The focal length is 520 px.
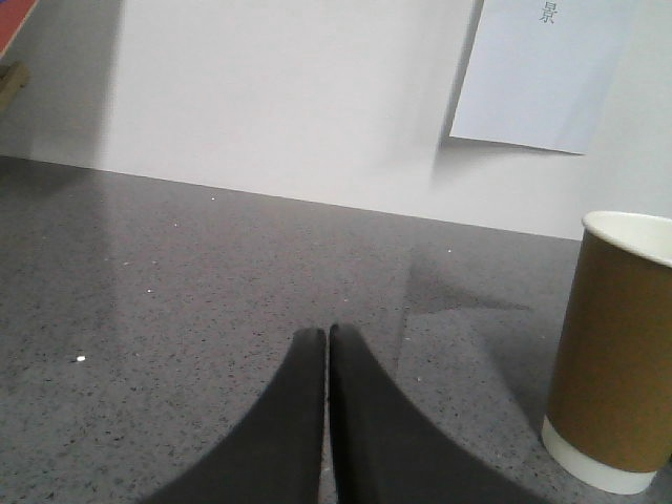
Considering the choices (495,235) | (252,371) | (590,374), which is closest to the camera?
(590,374)

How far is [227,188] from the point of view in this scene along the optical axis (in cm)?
68.5

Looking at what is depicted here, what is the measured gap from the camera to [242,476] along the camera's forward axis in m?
0.064

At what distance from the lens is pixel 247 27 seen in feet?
2.052

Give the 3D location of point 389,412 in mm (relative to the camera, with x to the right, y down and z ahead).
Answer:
(10, 28, 81)

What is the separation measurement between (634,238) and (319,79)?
0.443 m

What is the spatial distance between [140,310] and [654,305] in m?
0.296

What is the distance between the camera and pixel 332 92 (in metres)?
0.651

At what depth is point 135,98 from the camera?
25.65 inches

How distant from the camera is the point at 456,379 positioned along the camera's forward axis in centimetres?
32.4

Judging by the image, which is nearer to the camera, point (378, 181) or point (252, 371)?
point (252, 371)

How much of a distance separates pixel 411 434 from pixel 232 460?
25mm

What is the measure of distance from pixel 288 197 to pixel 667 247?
466 millimetres

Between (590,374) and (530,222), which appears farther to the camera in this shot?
(530,222)

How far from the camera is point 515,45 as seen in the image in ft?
1.948

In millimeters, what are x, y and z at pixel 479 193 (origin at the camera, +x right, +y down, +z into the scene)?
(209, -51, 692)

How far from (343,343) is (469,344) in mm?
284

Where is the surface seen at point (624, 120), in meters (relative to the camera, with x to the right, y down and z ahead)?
(0.384, -0.143, 0.663)

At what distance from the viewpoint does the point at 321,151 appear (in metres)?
0.675

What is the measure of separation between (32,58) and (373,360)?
68.8cm

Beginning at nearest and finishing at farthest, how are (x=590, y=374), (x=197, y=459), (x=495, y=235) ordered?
(x=197, y=459)
(x=590, y=374)
(x=495, y=235)

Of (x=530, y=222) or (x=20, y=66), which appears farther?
(x=530, y=222)

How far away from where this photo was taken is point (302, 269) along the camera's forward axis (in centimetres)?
45.0
